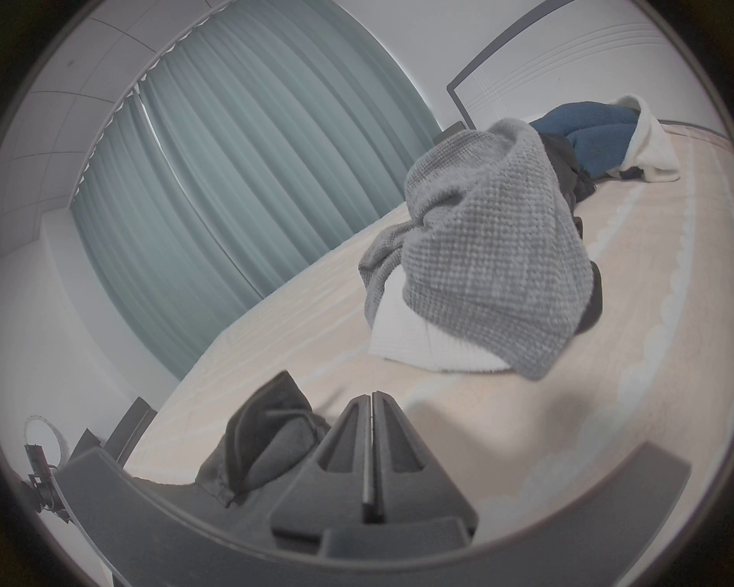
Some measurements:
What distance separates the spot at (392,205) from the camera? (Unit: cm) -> The depth is 124.4 cm.
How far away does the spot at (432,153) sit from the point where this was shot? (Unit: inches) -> I'd estimate 5.5 in.
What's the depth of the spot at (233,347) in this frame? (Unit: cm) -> 52.0 cm.
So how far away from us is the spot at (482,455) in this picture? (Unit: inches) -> Around 2.5 in.
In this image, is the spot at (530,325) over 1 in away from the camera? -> Yes.
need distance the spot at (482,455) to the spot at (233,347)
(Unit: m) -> Looks like 0.653 m.
